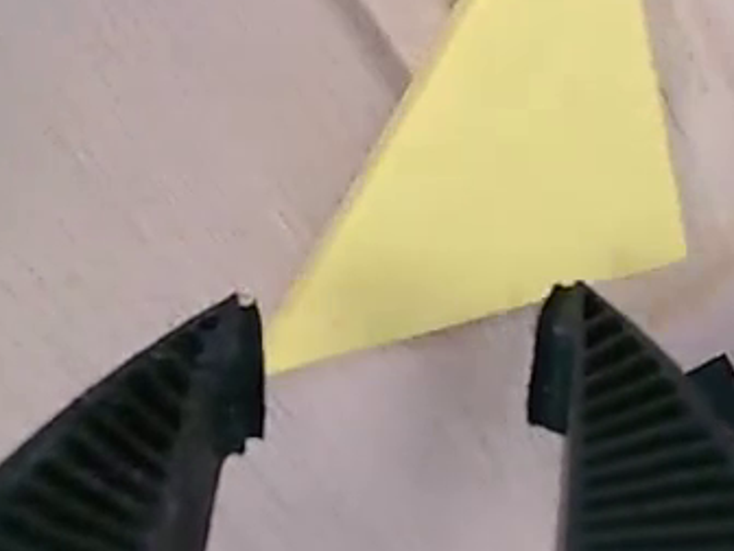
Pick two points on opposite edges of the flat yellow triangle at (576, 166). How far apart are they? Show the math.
Physical span ≈ 5.2 cm
Edges: (417, 73), (685, 230)
Span in pixels = √((685 − 417)² + (230 − 73)²) = 311 px
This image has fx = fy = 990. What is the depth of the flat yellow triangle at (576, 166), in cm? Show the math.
Distance from the camera = focal length × physical span / span in pixels = 990 × 5.2 / 311 = 16.6 cm
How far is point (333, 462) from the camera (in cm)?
18.5
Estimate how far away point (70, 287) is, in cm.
17.0
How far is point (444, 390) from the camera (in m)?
0.179
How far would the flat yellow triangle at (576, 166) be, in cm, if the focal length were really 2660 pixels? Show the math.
Distance from the camera = focal length × physical span / span in pixels = 2660 × 5.2 / 311 = 44.5 cm
